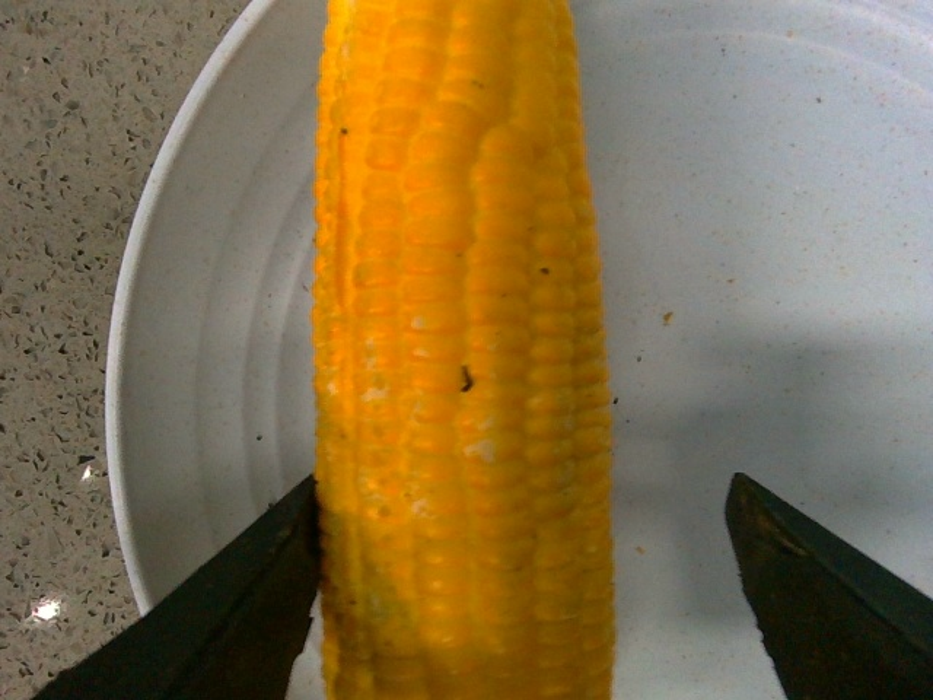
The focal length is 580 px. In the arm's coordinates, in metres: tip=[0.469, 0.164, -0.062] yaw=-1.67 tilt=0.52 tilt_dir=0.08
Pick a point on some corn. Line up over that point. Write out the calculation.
Corn: at (459, 365)
Going straight down, the gripper lands at: (512, 487)
Error right in the picture ≈ -0.006 m
Error up in the picture ≈ 0.021 m
Picture right, in the arm's axes = (cos(yaw), sin(yaw)) = (cos(-1.67), sin(-1.67)) = (-0.099, -0.995)
Picture up, in the arm's axes = (-sin(yaw), cos(yaw)) = (0.995, -0.099)
Move = error right × picture right + error up × picture up = -0.006 × (-0.099, -0.995) + 0.021 × (0.995, -0.099) = (0.021, 0.004) m
Goal = tip + move = (0.469, 0.164) + (0.021, 0.004) = (0.490, 0.168) m
Distance to move = √(0.021² + 0.004²) = 0.021 m
Lined up before the move (within 0.02 m)? 0.021 ≥ 0.02, so no
